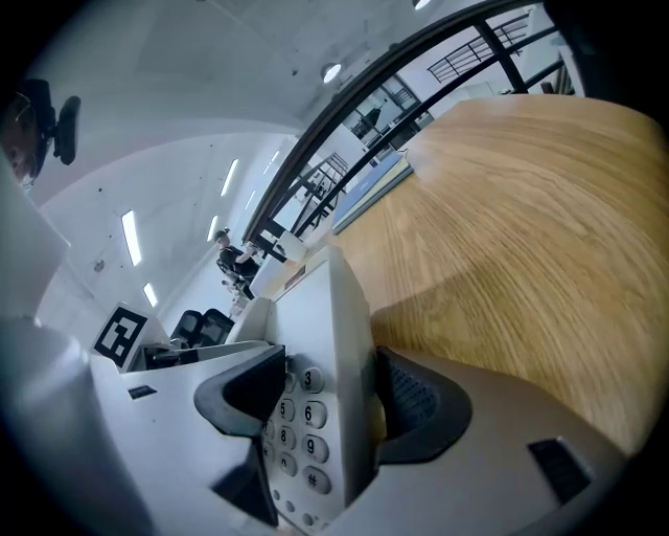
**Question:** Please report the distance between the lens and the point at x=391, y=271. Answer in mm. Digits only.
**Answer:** 161

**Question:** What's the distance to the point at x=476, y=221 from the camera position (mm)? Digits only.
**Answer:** 105

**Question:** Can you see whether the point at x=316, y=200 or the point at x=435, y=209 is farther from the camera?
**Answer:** point at x=316, y=200

